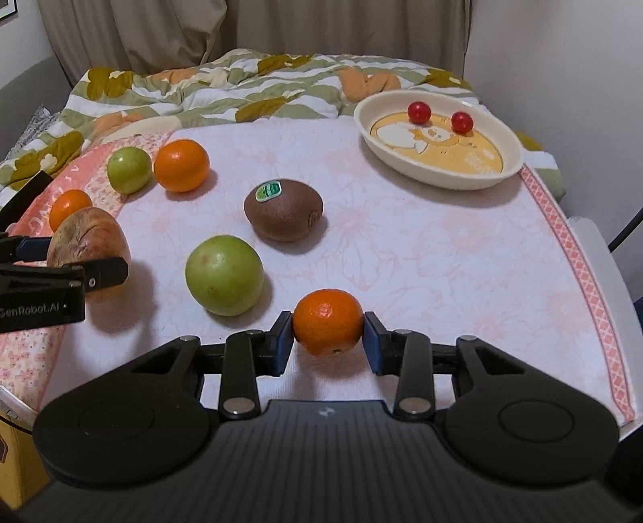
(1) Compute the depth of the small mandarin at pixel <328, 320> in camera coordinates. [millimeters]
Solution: I'd estimate 127 mm.
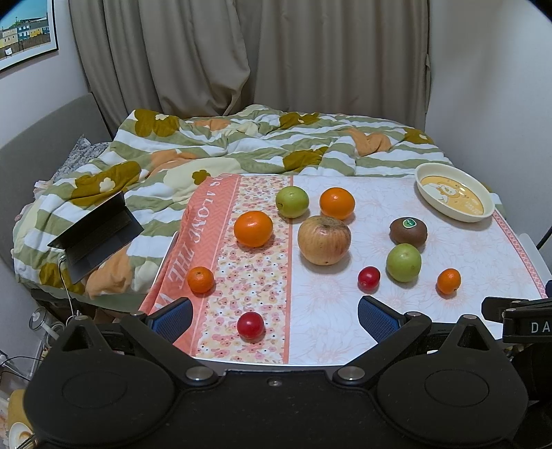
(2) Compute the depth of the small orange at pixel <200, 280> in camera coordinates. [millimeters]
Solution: I'd estimate 322 mm.
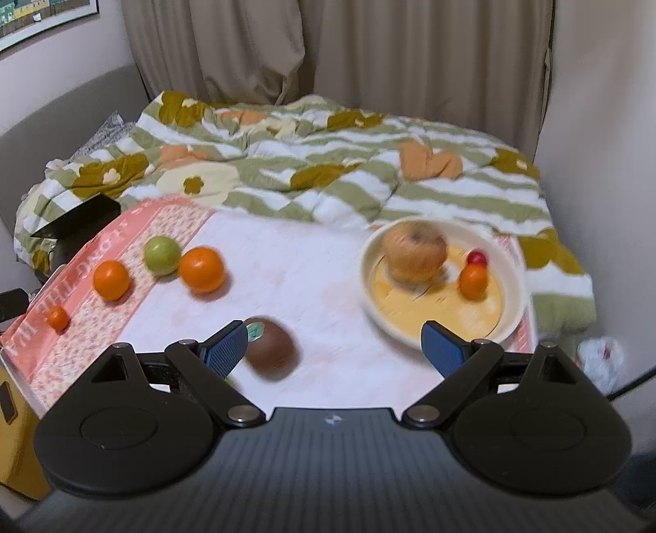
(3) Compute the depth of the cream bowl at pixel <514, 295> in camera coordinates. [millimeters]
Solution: I'd estimate 308 mm.
